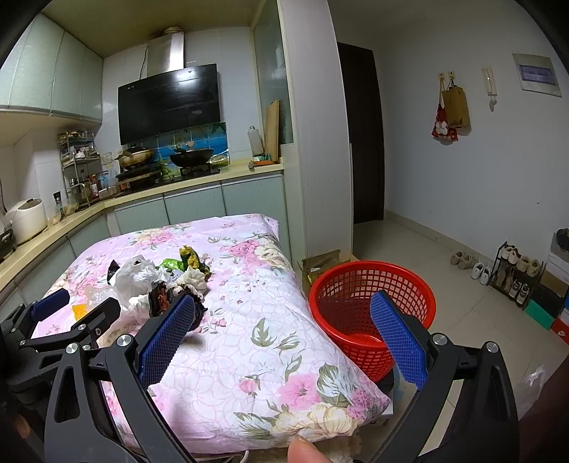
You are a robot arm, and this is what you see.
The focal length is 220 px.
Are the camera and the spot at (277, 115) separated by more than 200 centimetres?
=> no
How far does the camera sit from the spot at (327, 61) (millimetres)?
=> 882 millimetres
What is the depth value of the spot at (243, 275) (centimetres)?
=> 37.1 centimetres
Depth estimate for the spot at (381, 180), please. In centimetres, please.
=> 226.2 centimetres
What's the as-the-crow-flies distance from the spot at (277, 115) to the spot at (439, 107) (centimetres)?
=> 139.6 centimetres
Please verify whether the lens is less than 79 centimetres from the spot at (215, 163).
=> no
